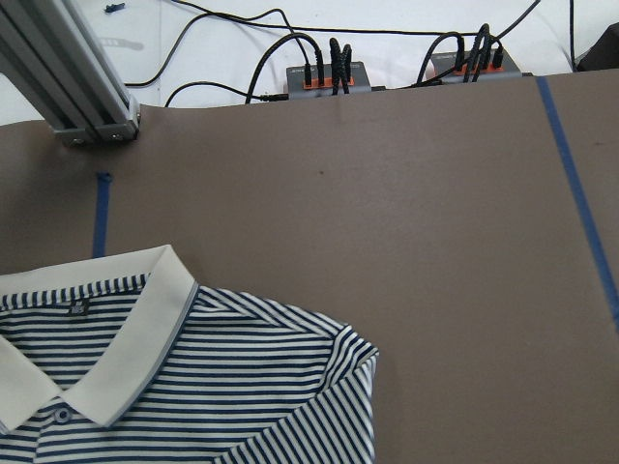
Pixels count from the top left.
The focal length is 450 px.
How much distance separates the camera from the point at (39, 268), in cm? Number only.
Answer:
34.7
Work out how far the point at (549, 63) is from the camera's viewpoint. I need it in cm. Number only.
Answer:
55.0
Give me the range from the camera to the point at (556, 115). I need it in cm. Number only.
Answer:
40.6
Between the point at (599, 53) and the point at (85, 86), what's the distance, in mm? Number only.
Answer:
541
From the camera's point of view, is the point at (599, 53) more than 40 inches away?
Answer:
no
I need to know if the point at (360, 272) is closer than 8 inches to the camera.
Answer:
no
